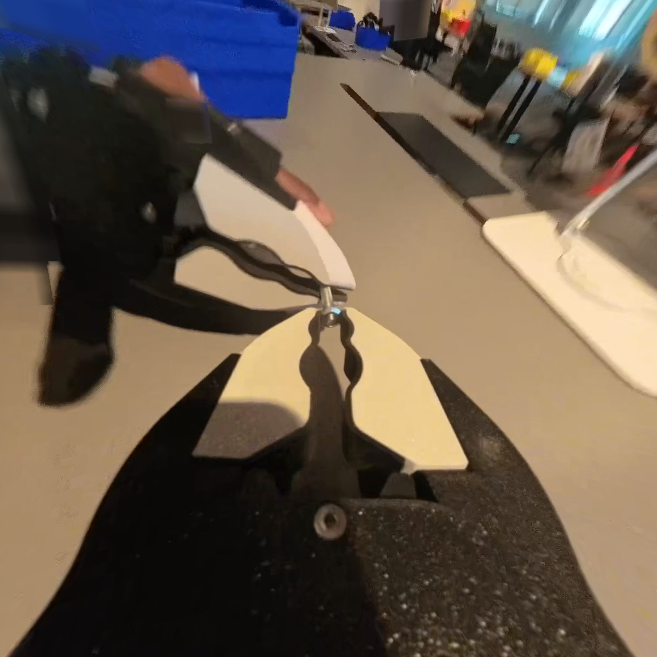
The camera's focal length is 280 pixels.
* **depth at pixel (39, 595) (mm):** 112
* **pixel (614, 395) z-depth (mm):** 216
* **depth reading for pixel (254, 212) (mm):** 123
* **distance camera to pixel (497, 333) (mm):** 233
* **pixel (614, 395) to pixel (497, 333) straight line (mm):** 96
* **camera range to pixel (281, 40) (mm):** 315
* **distance between pixel (281, 40) and pixel (254, 212) (mm):** 339
* **pixel (242, 598) depth estimate (mm):** 40
